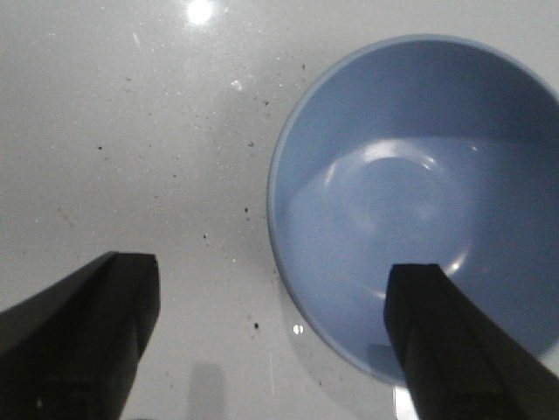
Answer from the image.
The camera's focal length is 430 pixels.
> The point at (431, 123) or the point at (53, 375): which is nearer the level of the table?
the point at (431, 123)
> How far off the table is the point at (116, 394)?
13.5 centimeters
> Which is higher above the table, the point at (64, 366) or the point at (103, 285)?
the point at (64, 366)
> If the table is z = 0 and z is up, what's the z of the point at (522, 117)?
4.1 centimeters
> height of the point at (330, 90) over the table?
4.9 centimeters
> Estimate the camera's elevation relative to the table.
22.0 centimeters
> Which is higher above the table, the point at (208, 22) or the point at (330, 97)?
the point at (330, 97)
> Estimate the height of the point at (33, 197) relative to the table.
0.0 centimeters
